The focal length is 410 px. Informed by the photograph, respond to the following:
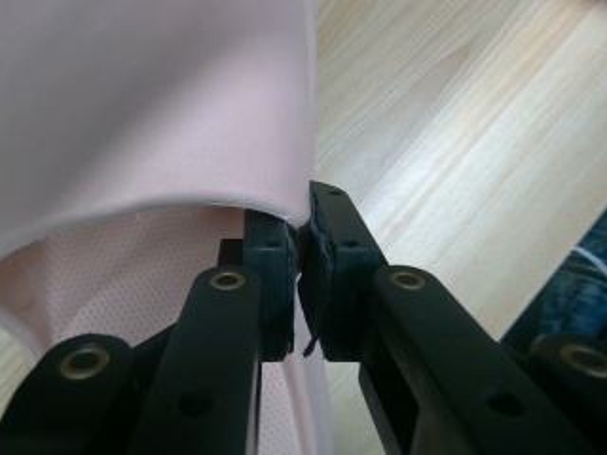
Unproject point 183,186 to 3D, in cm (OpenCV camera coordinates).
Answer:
(-2.6, -0.9, 8.8)

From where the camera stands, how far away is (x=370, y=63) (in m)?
0.22

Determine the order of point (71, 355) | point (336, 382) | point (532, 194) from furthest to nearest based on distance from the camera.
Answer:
point (532, 194)
point (336, 382)
point (71, 355)

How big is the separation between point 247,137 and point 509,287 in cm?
19.8

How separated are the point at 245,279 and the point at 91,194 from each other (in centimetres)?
3.9

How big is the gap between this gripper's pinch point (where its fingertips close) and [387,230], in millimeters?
121

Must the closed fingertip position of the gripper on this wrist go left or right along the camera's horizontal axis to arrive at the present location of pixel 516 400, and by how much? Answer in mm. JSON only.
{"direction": "right", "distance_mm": 28}

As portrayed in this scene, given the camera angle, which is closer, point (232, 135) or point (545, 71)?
point (232, 135)

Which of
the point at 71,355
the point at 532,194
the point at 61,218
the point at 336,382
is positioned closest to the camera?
the point at 71,355

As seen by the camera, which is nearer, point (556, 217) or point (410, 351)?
point (410, 351)

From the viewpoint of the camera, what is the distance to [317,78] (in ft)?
0.71

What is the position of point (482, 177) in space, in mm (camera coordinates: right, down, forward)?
(98, -28, 235)

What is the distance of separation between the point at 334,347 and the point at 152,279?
110mm

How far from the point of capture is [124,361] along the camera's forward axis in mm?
59

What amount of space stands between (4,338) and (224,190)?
16.9cm

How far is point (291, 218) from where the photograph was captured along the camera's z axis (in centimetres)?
10.0

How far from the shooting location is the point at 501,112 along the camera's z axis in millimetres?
237

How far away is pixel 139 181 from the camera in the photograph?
0.284 ft

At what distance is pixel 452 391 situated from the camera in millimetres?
55

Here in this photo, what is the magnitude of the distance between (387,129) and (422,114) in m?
0.02

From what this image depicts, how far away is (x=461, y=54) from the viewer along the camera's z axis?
232 millimetres

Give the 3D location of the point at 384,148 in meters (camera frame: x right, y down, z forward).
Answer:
(0.042, -0.042, 0.223)

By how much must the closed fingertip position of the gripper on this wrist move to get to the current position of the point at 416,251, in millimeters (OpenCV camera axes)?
(61, 11, 116)

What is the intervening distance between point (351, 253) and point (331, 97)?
0.494ft

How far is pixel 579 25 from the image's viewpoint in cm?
24.6

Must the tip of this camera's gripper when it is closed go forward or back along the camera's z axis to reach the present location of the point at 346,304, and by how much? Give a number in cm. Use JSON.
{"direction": "back", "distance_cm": 2.3}
